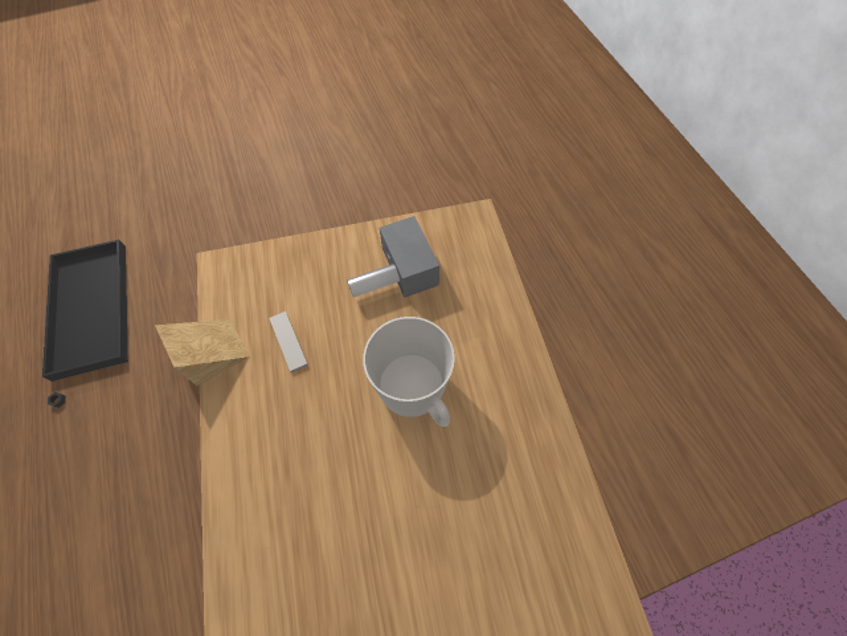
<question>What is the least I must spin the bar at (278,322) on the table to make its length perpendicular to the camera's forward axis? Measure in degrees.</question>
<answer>64 degrees.</answer>
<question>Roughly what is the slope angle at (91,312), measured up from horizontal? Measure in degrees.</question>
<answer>0 degrees.</answer>
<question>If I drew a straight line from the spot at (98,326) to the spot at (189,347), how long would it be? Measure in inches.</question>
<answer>6 in.</answer>
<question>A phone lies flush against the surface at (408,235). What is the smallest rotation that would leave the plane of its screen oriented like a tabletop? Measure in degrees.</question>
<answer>0 degrees.</answer>
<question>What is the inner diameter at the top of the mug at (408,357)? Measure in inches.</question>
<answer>4 in.</answer>
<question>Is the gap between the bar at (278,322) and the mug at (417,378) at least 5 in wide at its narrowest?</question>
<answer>No.</answer>
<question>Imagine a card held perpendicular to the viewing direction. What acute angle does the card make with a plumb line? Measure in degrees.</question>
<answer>63 degrees.</answer>
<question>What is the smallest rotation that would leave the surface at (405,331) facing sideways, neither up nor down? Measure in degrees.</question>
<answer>6 degrees.</answer>
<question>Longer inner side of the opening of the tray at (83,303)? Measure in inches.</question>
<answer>7 in.</answer>
